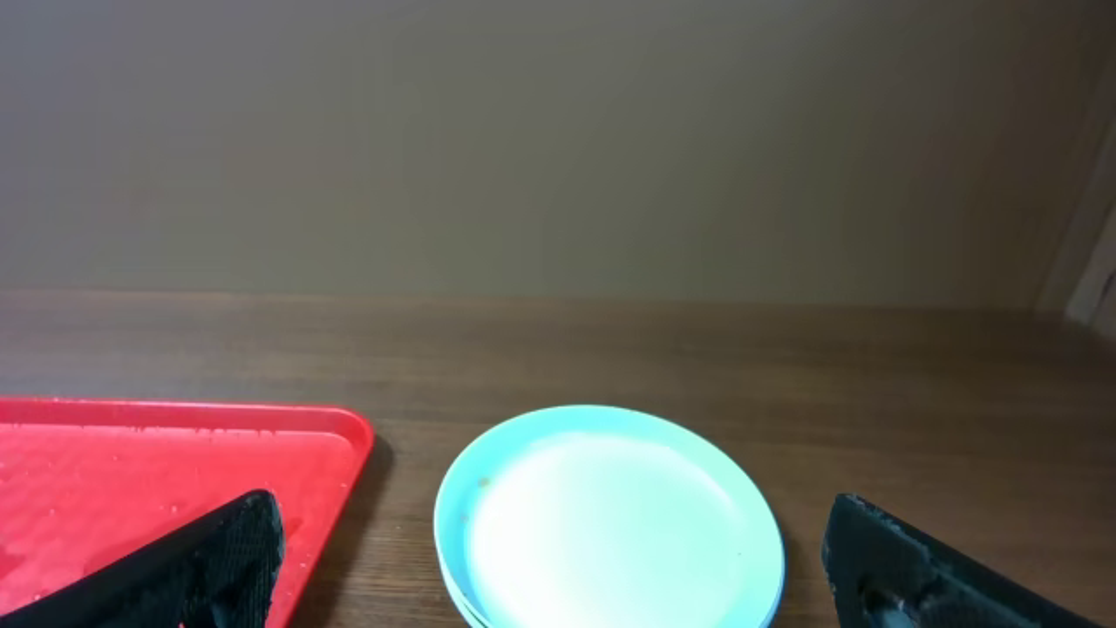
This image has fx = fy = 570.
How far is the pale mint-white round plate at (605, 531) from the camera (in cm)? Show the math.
Actual size ≈ 18.8 cm
Edge pixels: (435, 516), (773, 516)
Apparent size = 773 − 435 = 338 px
Distance from the camera = focal length × actual size ÷ apparent size = 570 × 18.8 ÷ 338 = 31.7 cm
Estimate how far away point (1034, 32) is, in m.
0.509
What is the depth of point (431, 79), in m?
0.544
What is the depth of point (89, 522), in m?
0.329
